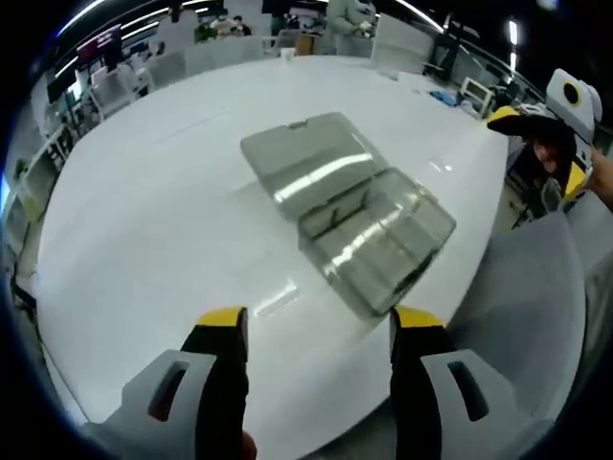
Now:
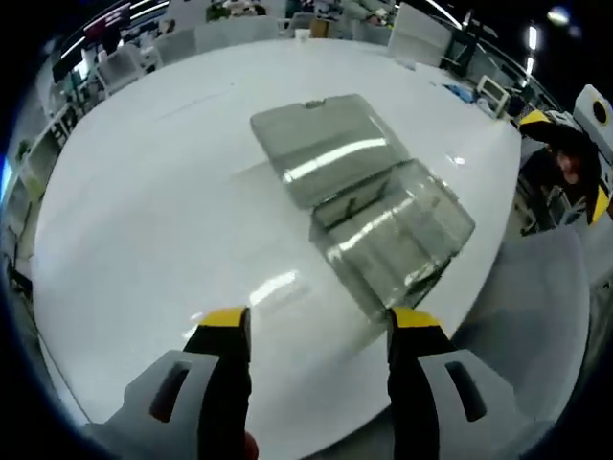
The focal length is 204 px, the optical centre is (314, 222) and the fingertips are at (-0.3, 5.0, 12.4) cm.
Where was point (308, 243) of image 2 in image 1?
[298, 253]
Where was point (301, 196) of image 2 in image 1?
[289, 211]
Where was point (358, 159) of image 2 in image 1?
[343, 173]
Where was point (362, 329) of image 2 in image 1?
[353, 329]
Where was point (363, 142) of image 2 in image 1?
[347, 158]
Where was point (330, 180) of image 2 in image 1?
[317, 194]
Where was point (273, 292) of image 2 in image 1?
[266, 300]
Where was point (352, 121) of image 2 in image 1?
[335, 138]
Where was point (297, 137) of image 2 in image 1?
[283, 157]
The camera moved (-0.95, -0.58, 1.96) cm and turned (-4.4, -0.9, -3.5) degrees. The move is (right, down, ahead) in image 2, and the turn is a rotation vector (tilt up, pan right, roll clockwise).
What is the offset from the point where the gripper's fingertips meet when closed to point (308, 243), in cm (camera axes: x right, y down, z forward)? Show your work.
In image 1: (298, 253)
Lens distortion: small
Without the rotation = (298, 253) rotated by (4.4, 0.9, 3.5) degrees = (300, 236)
Shift in x = 300 - 308 = -8 px, too small to triangulate
Estimated depth ≈ 20.5 cm
Right of the camera = (x - centre x) * depth / focal length = (308 - 314) * 20.5 / 204 = -0.6 cm
Down from the camera = (y - centre y) * depth / focal length = (243 - 222) * 20.5 / 204 = 2.1 cm
Offset = (right, down, depth) - fingertips = (-0.6, 2.1, 20.5) - (-0.3, 5.0, 12.4) = (-0.3, -2.9, 8.1) cm
Would the fingertips close on that exact spot? no
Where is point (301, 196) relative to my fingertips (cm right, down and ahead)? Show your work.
In image 1: (289, 211)
Lens distortion: small
Without the rotation = (289, 211) rotated by (4.4, 0.9, 3.5) degrees = (293, 194)
Shift in x = 293 - 301 = -8 px, too small to triangulate
Estimated depth ≈ 18.1 cm
Right of the camera = (x - centre x) * depth / focal length = (301 - 314) * 18.1 / 204 = -1.2 cm
Down from the camera = (y - centre y) * depth / focal length = (196 - 222) * 18.1 / 204 = -2.3 cm
Offset = (right, down, depth) - fingertips = (-1.2, -2.3, 18.1) - (-0.3, 5.0, 12.4) = (-0.9, -7.3, 5.7) cm
Would the fingertips close on that exact spot? no
